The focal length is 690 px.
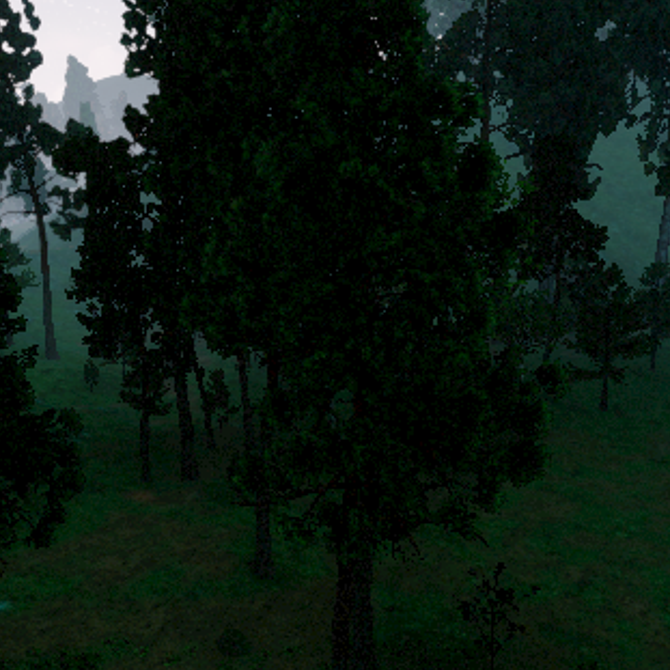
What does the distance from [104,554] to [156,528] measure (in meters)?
4.41

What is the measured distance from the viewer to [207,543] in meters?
44.4

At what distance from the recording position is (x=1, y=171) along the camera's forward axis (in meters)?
72.5

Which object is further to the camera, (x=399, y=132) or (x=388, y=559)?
(x=388, y=559)

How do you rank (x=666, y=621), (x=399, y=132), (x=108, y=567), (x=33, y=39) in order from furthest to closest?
1. (x=33, y=39)
2. (x=108, y=567)
3. (x=666, y=621)
4. (x=399, y=132)

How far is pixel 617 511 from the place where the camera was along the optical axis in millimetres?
50504

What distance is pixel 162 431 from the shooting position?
64259 millimetres

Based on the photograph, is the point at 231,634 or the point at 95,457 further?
the point at 95,457

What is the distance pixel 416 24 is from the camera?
1863 cm

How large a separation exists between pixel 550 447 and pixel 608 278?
15.9 m

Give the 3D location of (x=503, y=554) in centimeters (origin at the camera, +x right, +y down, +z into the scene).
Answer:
(1055, 1414, 4470)

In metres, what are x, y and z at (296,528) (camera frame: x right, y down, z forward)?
(-1.10, 5.20, 18.20)

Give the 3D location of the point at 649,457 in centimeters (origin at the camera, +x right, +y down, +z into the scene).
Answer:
(2611, 1044, 5982)

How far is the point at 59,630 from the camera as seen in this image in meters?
35.2

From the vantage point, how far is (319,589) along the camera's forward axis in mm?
40980

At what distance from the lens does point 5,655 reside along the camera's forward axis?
32805mm

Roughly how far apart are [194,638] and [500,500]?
23481mm

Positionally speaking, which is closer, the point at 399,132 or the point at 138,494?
the point at 399,132

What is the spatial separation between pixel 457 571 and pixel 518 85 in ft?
192

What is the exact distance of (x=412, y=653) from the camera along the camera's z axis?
1396 inches

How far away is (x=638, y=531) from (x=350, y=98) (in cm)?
4091

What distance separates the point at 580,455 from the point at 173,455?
3522 centimetres

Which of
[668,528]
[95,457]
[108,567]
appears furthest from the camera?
[95,457]
